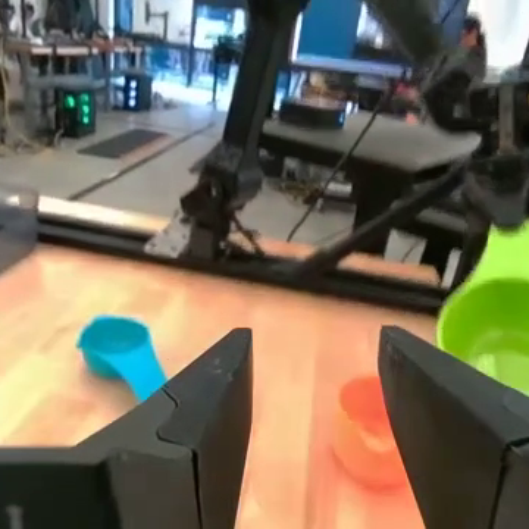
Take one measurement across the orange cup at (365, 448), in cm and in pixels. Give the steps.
Real size ≈ 8.5 cm
Edges: (347, 382), (376, 489)
Size in pixels = √((376 - 347)² + (489 - 382)²) = 111 px
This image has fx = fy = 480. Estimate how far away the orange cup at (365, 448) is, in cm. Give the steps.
Distance from the camera = focal length × real size / size in pixels = 480 × 8.5 / 111 = 36.8 cm
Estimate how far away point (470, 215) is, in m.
0.38
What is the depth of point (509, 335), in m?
0.30
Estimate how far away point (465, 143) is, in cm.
115.4
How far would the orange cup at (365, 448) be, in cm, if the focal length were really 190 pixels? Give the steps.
Distance from the camera = focal length × real size / size in pixels = 190 × 8.5 / 111 = 14.5 cm
